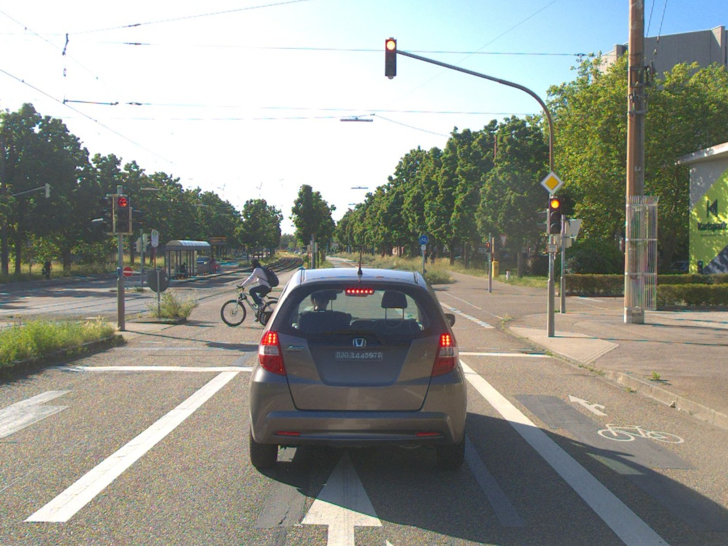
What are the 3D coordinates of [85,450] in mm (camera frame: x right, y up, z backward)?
(-2350, -1429, -6763)

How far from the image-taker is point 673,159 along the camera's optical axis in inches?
2047

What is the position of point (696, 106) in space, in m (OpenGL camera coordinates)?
(21.69, 10.31, -51.20)

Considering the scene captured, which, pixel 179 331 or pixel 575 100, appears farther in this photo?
pixel 575 100

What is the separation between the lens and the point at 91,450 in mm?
6768

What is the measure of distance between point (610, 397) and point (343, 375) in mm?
5533

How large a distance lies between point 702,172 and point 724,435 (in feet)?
158

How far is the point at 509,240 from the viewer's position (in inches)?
2124

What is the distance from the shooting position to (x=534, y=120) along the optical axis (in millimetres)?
59440

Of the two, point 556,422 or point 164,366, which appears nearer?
point 556,422

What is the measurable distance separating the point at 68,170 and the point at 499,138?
36.1 meters

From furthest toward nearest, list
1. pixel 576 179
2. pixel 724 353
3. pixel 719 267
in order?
pixel 576 179, pixel 719 267, pixel 724 353

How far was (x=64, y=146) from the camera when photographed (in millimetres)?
69594

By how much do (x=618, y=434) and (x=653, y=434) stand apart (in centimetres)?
40

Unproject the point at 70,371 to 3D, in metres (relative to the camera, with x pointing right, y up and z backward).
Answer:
(-4.39, -1.40, -12.00)

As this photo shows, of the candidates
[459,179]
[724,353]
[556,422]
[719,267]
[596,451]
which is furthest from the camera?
[459,179]

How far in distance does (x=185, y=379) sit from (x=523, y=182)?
46.5 m

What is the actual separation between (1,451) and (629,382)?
27.0 ft

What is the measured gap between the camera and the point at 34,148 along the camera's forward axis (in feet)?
215

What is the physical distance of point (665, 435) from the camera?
7.67 metres

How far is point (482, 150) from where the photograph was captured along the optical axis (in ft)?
218

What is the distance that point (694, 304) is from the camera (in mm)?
31329

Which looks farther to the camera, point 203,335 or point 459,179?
point 459,179
